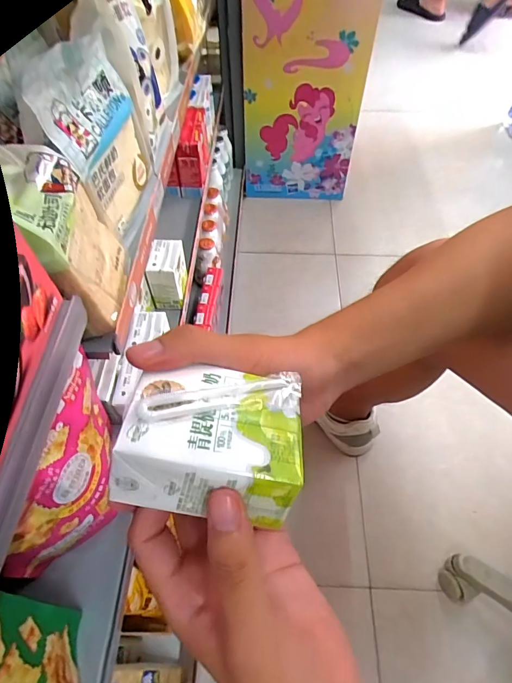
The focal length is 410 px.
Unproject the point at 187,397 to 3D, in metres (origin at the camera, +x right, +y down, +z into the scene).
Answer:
(-0.033, 0.027, 0.194)

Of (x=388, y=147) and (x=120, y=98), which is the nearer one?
(x=120, y=98)

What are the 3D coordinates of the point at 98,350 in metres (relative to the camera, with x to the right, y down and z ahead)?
(-0.137, 0.008, 0.352)

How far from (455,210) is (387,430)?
102.2 cm

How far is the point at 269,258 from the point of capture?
118.1 centimetres

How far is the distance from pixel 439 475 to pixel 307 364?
2.286 ft

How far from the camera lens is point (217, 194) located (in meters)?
0.998

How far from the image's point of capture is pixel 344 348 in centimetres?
26.5

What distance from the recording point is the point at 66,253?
0.281m

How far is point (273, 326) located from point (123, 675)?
753 millimetres

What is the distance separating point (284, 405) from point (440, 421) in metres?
0.761

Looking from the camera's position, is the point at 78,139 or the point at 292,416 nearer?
the point at 292,416

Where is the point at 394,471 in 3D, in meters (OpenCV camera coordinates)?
(0.276, 0.260, 0.809)

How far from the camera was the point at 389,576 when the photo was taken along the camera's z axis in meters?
0.712

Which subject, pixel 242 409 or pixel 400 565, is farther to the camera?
pixel 400 565

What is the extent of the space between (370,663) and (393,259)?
37.95 inches

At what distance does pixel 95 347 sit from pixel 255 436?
219mm

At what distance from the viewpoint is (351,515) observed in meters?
0.775

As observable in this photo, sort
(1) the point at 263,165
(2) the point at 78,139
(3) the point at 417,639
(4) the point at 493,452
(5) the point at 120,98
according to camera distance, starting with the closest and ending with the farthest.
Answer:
(2) the point at 78,139
(5) the point at 120,98
(3) the point at 417,639
(4) the point at 493,452
(1) the point at 263,165

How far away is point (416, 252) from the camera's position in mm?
425

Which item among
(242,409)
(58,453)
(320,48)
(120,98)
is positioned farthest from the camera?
(320,48)

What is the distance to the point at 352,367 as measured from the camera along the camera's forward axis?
0.273 metres

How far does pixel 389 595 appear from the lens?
2.280 feet
